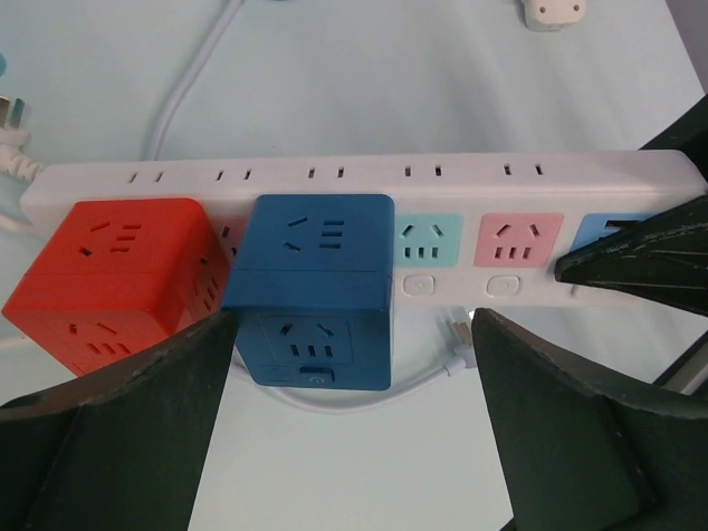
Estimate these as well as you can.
Query: What depth does the camera see the point at (662, 80) at (inches)? No need to be exact. Digits only.
Result: 18
Query: Now find how far the point at (662, 80) is from the point at (29, 293). In inches, please. No need to be exact. Digits only.
Result: 23
Query: Is it the point at (470, 138) or the point at (466, 169) that's closer to the camera?
Result: point at (466, 169)
Query: I'd like the distance from the camera to the point at (688, 204). In inches, please. No need to be exact. Digits only.
Result: 7
Query: How far is the point at (29, 293) from me, looking through this camera (inches)? No need to be exact. Digits only.
Result: 6
Query: Give the depth of the point at (470, 303) relative to the camera. In inches, please. No need to be exact. Digits only.
Result: 9
